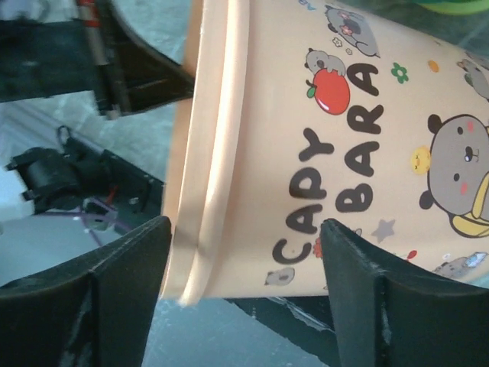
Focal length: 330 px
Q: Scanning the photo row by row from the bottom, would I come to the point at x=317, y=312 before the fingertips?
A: yes
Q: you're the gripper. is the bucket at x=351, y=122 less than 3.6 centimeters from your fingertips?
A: no
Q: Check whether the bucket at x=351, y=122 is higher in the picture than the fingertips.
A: yes
